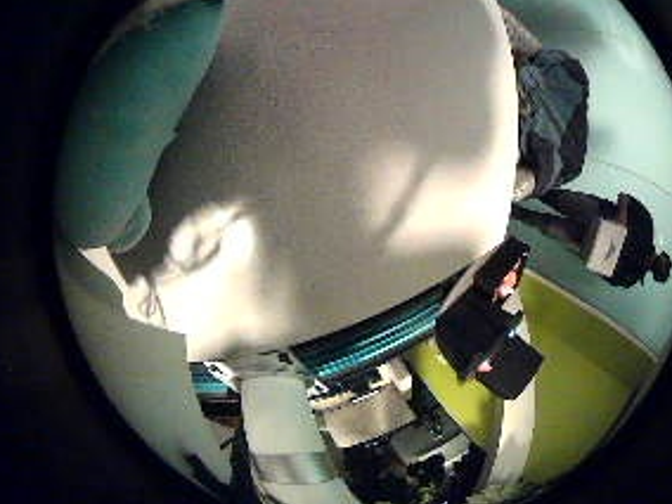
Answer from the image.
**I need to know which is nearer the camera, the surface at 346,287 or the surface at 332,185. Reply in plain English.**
The surface at 332,185, I think.

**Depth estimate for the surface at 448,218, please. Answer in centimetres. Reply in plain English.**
13.1 cm, roughly.

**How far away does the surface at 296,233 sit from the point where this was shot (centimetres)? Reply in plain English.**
The camera is 10.6 cm from the surface at 296,233.

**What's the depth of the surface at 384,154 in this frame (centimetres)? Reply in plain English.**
9.3 cm from the camera.

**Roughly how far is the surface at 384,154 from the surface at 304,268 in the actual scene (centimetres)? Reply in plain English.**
It's about 8.8 cm.

